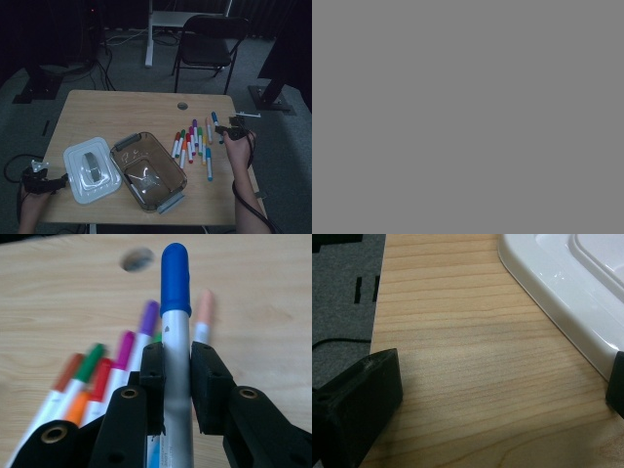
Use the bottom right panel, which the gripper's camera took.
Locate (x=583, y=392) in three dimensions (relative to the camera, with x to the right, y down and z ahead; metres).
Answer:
(0.055, 0.020, 0.096)

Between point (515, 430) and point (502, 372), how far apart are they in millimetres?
27

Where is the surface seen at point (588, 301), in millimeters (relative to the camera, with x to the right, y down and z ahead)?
(61, -25, 102)

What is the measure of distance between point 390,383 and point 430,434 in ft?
0.100

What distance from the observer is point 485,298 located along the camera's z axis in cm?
12.2

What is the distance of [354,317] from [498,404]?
861mm

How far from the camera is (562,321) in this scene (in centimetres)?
10.6

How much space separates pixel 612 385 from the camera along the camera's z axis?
0.259 feet

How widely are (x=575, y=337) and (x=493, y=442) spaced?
6.4 cm

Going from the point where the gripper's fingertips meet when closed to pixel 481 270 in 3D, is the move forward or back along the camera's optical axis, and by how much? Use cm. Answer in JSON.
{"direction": "forward", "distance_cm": 1.8}

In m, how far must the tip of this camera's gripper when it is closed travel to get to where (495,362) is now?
0.009

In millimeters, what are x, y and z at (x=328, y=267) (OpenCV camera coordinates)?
(-591, -354, 942)

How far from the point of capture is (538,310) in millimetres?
116

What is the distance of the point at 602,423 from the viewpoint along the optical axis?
8.9 cm

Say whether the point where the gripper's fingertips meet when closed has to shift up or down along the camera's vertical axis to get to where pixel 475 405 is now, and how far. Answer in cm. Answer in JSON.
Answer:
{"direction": "down", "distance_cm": 1.7}

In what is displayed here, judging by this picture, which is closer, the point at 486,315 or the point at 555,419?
the point at 555,419

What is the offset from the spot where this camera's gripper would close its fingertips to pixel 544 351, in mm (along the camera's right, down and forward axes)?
(21, -7, -7)

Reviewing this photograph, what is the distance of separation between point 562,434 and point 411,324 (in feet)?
0.304

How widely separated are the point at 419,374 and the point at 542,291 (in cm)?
7.6

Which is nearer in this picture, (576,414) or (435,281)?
(576,414)

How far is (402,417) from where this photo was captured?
9.8 centimetres

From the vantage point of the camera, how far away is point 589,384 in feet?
0.317

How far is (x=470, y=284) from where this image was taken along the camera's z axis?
12.7 cm

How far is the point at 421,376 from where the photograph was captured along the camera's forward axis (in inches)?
4.13
